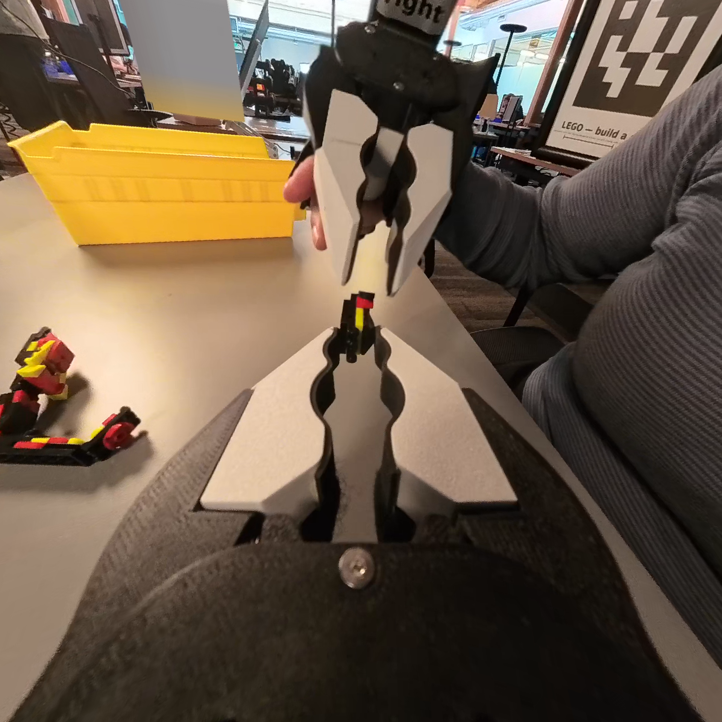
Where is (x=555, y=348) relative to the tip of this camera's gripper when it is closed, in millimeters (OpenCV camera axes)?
(324, -6, 353)

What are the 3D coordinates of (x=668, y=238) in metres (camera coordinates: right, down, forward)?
(0.213, -0.085, 0.210)

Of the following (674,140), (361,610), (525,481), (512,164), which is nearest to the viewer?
(361,610)

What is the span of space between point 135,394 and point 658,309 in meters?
0.354

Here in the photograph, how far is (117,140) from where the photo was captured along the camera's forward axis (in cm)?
45.7

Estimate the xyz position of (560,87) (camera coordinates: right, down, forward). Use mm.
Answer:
(395, -540, 598)

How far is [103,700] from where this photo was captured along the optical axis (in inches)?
1.48

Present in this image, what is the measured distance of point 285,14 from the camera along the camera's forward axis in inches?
181.63

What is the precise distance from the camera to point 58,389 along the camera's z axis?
7.73 inches

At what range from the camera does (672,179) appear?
0.792 feet

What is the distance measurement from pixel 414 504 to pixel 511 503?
21 mm

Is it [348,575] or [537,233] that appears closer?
[348,575]

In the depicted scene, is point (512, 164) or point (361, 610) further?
point (512, 164)

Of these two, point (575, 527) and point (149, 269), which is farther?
point (149, 269)

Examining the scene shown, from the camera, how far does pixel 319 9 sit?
4373mm

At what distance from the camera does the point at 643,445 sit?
19.7 centimetres

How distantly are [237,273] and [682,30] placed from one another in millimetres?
750

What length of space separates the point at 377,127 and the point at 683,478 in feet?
0.848

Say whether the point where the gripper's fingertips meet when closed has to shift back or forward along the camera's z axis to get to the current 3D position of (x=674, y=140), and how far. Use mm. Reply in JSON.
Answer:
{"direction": "forward", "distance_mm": 85}

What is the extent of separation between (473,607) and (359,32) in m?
0.247

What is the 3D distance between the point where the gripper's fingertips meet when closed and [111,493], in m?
0.157

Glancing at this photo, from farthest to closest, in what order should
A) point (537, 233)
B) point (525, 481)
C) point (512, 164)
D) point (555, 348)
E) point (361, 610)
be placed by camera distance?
1. point (512, 164)
2. point (555, 348)
3. point (537, 233)
4. point (525, 481)
5. point (361, 610)

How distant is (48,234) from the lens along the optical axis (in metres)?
0.384

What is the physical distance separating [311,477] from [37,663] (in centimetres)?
14.6

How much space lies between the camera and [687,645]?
0.455 ft

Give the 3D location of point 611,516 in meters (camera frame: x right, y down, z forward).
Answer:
(0.182, 0.113, 0.220)

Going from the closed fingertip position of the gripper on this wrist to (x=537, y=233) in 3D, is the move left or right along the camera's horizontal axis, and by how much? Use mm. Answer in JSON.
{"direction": "right", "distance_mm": 199}
